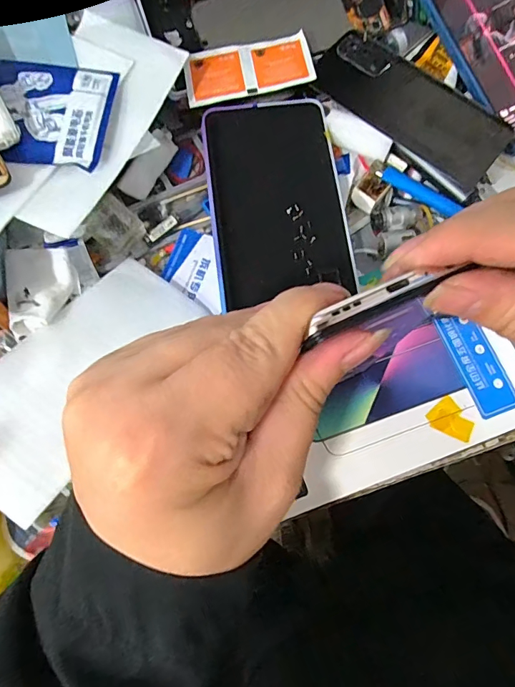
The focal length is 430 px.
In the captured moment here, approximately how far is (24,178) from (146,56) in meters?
0.130

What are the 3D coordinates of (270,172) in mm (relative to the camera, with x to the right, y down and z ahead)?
(10, -132, 330)

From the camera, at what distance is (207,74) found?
0.341m

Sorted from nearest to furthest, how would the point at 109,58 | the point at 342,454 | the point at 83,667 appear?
the point at 83,667, the point at 342,454, the point at 109,58

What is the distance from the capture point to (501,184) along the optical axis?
0.339 m

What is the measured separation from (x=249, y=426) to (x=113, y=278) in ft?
0.728

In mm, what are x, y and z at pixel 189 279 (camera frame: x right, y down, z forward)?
(-51, -48, 322)

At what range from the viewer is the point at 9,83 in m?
0.296

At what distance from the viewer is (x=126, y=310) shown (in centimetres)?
29.5

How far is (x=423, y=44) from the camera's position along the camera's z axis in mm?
365

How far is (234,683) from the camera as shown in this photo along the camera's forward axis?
150 millimetres

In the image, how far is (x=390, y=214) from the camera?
324mm

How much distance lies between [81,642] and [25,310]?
20.4 centimetres

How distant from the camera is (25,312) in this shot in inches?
10.69

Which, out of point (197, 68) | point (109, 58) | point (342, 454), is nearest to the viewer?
point (342, 454)

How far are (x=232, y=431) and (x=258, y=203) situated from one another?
24.4cm

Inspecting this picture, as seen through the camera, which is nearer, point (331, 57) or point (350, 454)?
point (350, 454)

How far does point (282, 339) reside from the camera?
13.1 cm

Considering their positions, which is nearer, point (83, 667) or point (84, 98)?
point (83, 667)

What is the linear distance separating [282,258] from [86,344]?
148 mm

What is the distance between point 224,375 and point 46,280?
0.715ft

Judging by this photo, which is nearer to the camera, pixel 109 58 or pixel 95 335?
pixel 95 335

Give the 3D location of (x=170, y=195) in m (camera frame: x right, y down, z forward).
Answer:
(-0.070, -0.119, 0.344)
